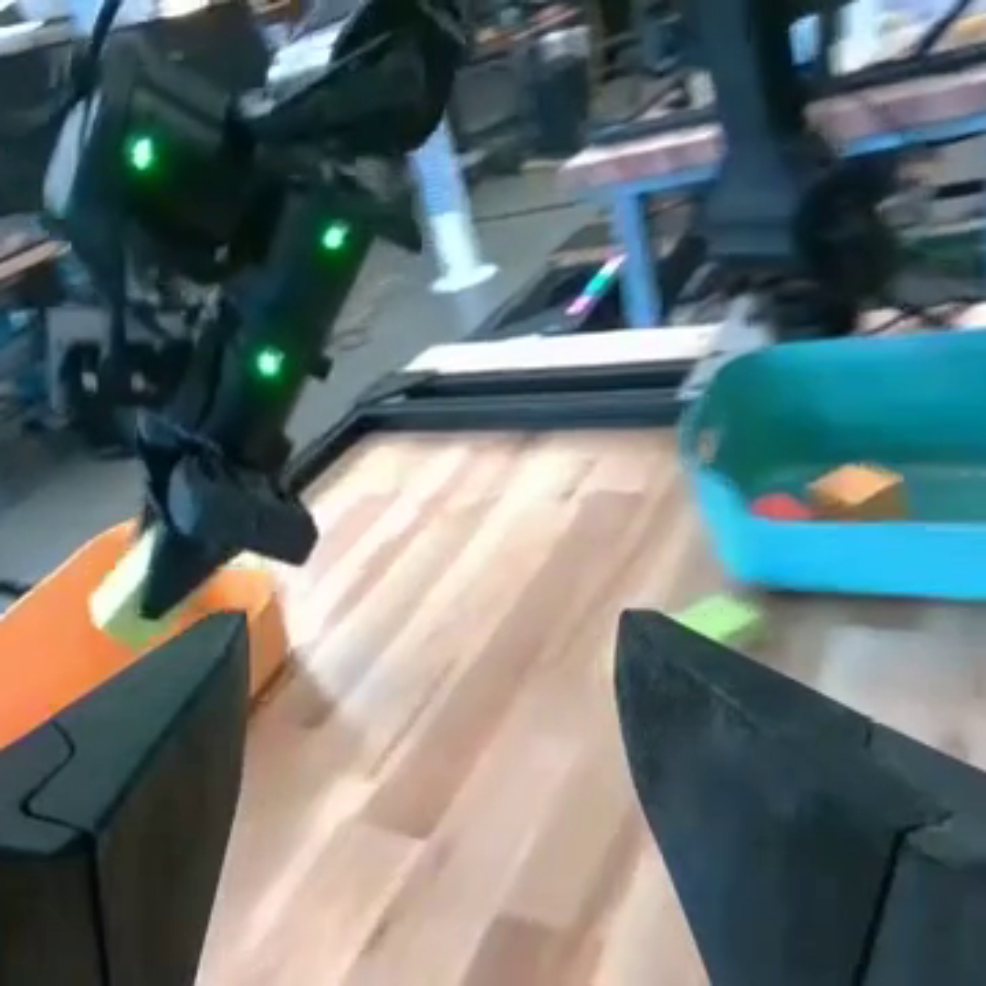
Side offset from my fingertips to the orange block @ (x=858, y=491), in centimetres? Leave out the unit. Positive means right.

+24.3

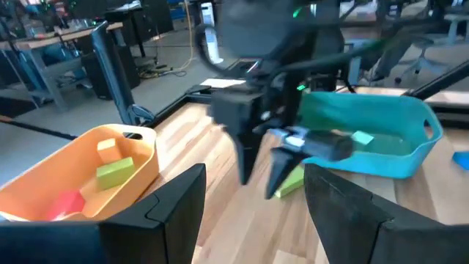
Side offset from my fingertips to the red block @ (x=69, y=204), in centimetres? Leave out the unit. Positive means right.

-25.4

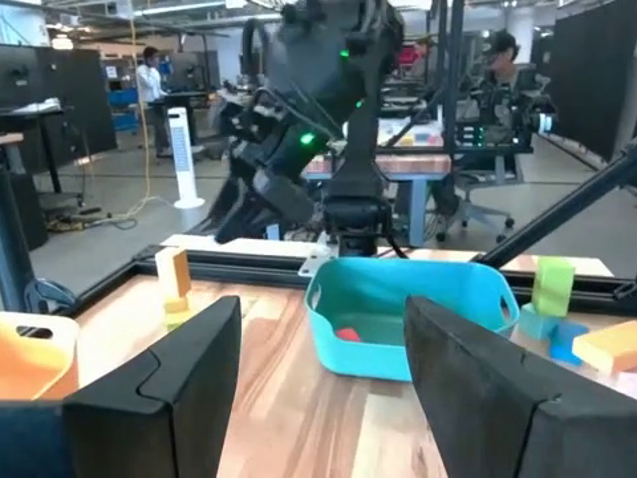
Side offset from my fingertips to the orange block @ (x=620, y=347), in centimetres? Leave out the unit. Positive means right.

+22.4

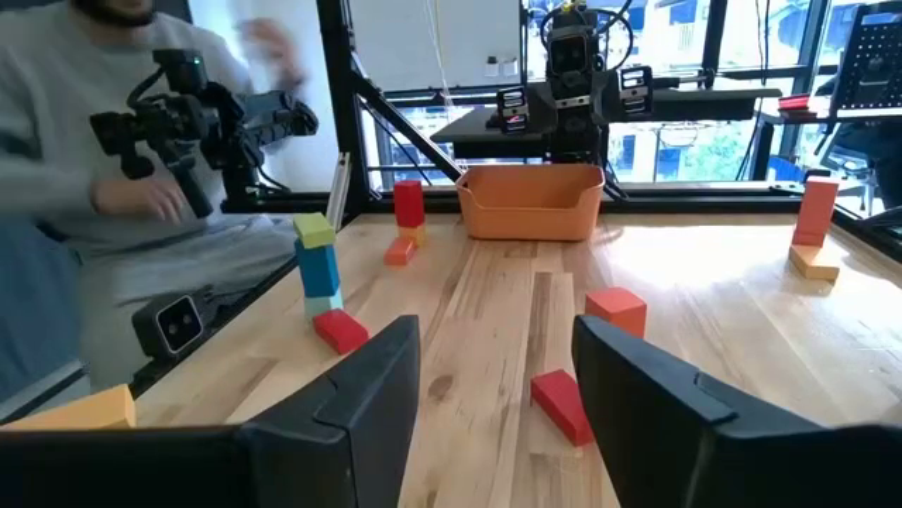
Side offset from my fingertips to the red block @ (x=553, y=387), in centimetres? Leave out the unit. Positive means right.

+5.8

